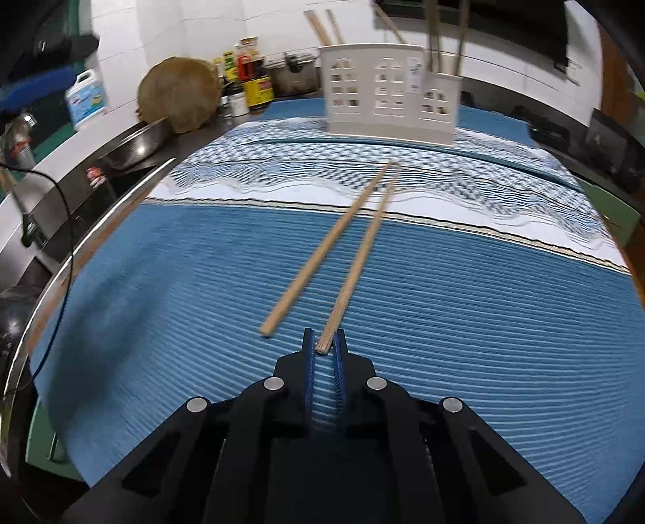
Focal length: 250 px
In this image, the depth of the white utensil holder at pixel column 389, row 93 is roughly 25.2 cm.
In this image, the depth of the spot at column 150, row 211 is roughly 26.7 cm.
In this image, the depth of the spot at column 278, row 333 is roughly 13.9 cm.
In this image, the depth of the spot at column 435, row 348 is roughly 12.1 cm.
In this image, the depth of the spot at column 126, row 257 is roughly 21.0 cm.
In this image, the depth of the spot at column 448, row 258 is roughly 16.0 cm.
